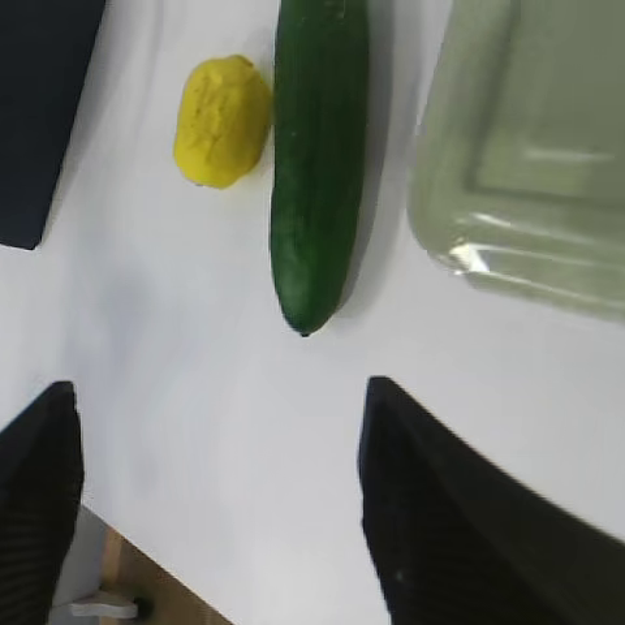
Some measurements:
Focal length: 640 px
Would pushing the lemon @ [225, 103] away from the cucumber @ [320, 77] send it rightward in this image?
no
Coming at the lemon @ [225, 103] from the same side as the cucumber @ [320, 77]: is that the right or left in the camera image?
right
